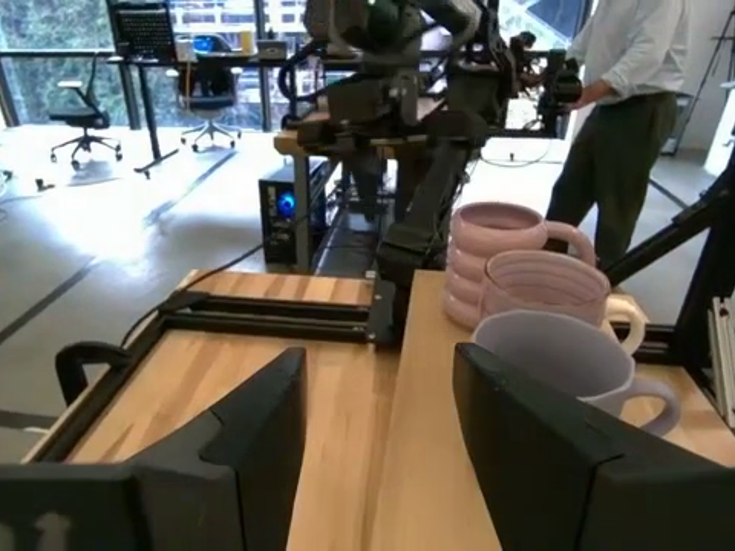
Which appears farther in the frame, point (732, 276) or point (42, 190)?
point (42, 190)

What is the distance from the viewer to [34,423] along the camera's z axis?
1.56 metres

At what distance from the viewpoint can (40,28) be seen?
4172mm

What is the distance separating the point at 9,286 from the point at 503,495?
2.85 meters

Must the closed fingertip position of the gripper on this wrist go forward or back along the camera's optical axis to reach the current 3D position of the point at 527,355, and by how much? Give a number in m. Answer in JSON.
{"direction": "forward", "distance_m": 0.218}

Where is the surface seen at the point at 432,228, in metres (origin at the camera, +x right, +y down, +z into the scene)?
(0.080, -0.058, 0.628)

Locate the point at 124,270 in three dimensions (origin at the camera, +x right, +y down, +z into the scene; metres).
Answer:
(-1.272, -0.028, 2.511)

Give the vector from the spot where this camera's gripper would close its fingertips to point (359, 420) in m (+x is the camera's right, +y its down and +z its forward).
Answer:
(-0.013, 0.151, 0.475)

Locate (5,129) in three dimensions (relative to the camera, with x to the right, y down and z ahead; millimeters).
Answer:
(-3466, -1402, 4491)

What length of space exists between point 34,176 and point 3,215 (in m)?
0.76

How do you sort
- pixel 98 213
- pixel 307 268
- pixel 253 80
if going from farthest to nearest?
pixel 253 80
pixel 98 213
pixel 307 268

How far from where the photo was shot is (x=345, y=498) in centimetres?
48.9

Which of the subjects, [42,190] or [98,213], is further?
[42,190]

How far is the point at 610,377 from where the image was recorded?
0.961 ft

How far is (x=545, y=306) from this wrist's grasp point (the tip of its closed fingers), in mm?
263

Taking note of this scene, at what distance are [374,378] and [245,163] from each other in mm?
3902

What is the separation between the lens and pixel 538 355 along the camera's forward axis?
12.90 inches

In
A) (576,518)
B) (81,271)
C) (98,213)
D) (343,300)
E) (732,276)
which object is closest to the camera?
(576,518)

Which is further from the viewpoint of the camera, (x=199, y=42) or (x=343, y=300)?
(x=199, y=42)

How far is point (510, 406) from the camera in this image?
0.08 metres

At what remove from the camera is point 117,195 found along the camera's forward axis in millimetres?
3483

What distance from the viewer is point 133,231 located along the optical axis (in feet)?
9.60

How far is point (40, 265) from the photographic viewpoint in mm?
2510

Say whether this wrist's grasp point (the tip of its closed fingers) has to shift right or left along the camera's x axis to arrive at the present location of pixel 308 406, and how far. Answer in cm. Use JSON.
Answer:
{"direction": "left", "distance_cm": 7.5}

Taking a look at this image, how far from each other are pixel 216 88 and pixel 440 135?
4.07 m

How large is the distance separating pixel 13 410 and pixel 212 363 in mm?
1423

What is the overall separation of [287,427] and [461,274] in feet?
1.30
